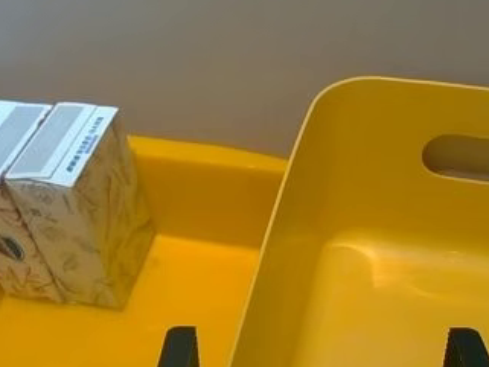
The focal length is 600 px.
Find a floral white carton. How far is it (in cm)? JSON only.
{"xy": [75, 188], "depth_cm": 27.5}
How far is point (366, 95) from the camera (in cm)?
31.2
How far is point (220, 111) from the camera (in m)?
0.356
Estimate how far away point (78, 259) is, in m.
0.312
